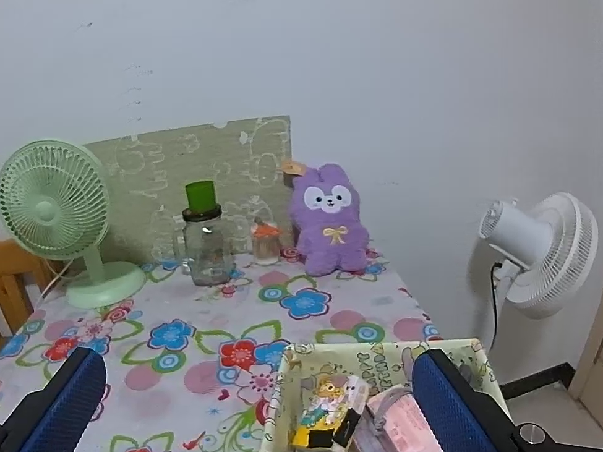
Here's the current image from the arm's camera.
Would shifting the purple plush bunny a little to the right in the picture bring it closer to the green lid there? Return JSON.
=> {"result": "no"}
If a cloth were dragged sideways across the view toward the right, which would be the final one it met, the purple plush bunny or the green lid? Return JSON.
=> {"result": "the purple plush bunny"}
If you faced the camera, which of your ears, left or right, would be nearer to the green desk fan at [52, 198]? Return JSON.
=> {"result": "right"}
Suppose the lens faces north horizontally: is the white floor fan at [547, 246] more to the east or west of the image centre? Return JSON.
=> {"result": "east"}
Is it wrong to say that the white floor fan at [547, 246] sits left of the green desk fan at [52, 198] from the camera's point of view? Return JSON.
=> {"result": "yes"}
